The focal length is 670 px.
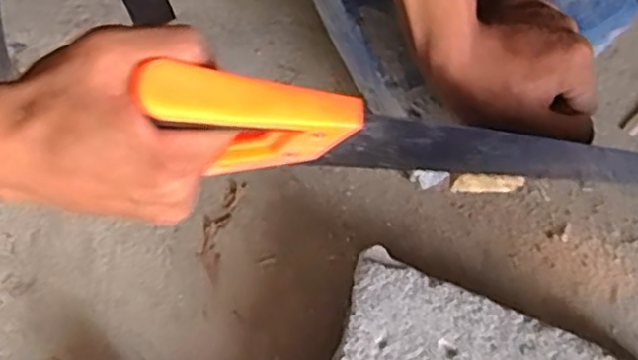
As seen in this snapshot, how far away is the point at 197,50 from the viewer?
0.911 ft

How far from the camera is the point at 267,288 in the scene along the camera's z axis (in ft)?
1.67

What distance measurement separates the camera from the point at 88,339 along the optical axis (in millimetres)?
507

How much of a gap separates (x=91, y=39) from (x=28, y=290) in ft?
1.05

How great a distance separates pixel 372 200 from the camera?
0.53 m

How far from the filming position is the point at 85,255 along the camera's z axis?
52.5 cm

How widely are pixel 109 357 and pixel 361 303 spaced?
0.20 m

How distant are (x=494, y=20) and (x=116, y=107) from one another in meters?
0.23

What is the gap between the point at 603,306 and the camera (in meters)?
0.49

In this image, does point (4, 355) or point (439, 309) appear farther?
point (4, 355)

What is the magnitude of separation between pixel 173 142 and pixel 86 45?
0.165 feet

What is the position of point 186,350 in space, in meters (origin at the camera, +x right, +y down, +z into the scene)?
(-0.098, 0.126, 0.500)

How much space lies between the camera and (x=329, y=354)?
1.607 ft

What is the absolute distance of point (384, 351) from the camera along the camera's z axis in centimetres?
42.3

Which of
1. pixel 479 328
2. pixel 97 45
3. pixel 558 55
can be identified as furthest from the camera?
pixel 479 328

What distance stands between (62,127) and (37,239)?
0.29m

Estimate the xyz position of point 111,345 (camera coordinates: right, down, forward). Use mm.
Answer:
(-155, 123, 504)

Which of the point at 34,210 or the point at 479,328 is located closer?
the point at 479,328

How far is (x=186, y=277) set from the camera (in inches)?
20.33

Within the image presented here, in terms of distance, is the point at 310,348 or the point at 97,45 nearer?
the point at 97,45

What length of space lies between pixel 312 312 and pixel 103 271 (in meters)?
0.17

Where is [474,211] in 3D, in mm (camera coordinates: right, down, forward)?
(120, 24, 520)

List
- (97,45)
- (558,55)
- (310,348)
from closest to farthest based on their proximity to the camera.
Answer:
(97,45) < (558,55) < (310,348)
